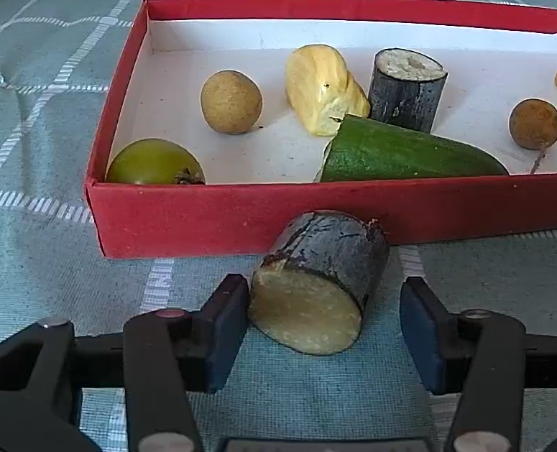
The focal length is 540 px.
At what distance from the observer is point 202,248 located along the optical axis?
188 mm

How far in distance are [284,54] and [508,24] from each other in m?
0.17

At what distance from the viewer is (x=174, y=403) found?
0.08 meters

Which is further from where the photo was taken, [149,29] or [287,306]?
[149,29]

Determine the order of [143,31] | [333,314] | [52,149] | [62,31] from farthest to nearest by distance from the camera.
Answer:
[62,31], [143,31], [52,149], [333,314]

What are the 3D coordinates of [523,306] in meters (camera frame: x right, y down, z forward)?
(0.088, 0.031, 0.179)

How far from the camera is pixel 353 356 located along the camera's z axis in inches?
6.46

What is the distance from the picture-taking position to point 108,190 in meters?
0.17

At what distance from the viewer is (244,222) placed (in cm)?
17.9

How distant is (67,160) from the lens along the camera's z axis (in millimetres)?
231

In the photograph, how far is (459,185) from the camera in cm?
17.7

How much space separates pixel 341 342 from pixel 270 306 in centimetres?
2.3

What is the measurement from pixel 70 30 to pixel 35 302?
0.25 m

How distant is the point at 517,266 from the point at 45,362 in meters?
0.17

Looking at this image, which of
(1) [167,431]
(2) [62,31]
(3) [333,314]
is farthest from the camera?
(2) [62,31]

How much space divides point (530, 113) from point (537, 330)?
12.3cm

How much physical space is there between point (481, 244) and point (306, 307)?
91 mm

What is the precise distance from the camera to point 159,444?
2.61 inches

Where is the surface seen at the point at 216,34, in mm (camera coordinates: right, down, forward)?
(-40, -118, 318)

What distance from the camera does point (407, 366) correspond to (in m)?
0.16

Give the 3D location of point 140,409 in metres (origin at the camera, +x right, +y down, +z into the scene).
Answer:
(-0.020, 0.027, 0.073)

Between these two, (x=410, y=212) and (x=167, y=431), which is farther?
(x=410, y=212)

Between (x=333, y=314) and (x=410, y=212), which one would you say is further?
(x=410, y=212)
